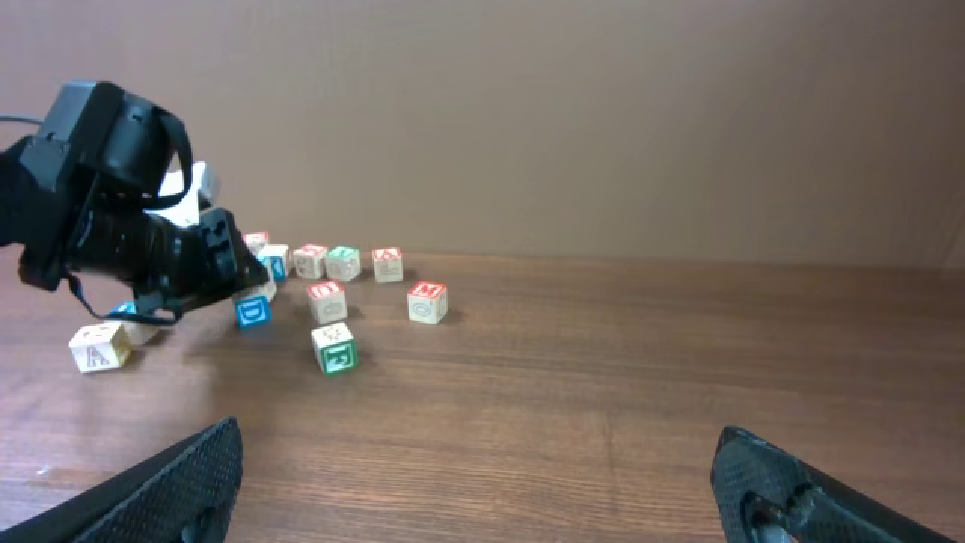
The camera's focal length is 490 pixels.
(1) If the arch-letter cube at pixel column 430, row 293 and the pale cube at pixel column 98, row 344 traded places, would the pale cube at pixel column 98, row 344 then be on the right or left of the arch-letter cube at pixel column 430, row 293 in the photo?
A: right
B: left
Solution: A
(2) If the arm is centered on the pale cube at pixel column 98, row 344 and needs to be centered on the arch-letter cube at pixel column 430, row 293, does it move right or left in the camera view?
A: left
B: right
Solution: B
